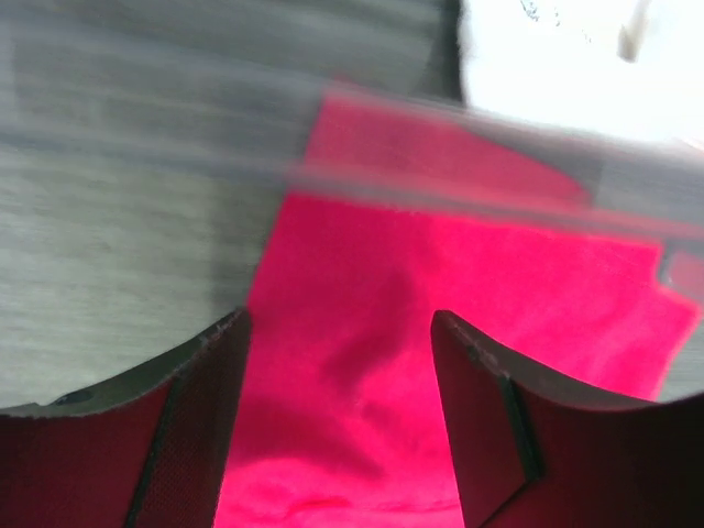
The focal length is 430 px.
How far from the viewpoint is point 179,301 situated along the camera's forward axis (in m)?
0.147

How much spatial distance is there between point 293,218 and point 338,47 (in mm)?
57

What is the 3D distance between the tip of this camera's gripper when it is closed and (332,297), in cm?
1.1

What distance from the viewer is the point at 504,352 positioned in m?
0.105

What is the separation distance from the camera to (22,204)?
0.128 meters

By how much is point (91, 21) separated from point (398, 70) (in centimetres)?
9.2

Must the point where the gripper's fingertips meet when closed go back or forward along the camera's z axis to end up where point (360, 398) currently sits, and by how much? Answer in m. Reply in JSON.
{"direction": "forward", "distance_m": 0.021}

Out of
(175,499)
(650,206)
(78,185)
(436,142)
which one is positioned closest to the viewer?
(175,499)

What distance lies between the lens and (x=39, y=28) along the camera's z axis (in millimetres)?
119

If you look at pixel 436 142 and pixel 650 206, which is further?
pixel 650 206

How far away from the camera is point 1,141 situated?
12.3 cm

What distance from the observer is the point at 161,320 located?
0.481 feet

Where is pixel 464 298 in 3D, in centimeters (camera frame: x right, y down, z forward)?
(4.4, 1.3, 17.1)

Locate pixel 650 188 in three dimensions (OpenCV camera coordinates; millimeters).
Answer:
(125, -33, 179)

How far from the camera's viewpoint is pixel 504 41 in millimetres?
134

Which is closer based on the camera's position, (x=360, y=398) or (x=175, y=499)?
(x=175, y=499)

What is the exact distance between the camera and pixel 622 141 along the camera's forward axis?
15.9 centimetres

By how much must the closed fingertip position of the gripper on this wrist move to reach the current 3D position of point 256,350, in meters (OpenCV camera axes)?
(-0.032, 0.012, 0.008)

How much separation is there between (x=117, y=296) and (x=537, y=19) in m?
0.161

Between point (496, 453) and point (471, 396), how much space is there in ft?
0.058

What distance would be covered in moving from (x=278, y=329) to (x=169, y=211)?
0.055 m

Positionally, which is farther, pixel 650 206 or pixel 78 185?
pixel 650 206

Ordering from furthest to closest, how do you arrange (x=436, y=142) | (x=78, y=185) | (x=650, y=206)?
(x=650, y=206) > (x=436, y=142) > (x=78, y=185)

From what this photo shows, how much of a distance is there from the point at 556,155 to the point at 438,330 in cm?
8.3

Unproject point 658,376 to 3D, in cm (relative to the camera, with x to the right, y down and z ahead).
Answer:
(15.1, 5.5, 21.2)

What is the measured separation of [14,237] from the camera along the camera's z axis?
12.9cm

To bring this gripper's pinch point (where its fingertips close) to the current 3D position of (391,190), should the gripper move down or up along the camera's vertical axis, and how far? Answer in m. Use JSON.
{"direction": "up", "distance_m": 0.045}
